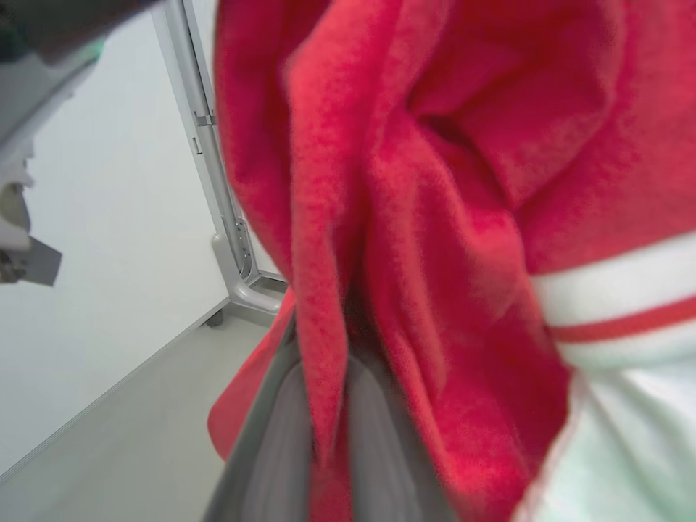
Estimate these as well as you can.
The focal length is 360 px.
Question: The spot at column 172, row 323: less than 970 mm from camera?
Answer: yes

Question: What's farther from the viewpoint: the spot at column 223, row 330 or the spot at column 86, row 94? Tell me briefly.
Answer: The spot at column 223, row 330 is deeper.

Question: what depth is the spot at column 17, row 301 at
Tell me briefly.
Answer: The camera is 481 mm from the spot at column 17, row 301.

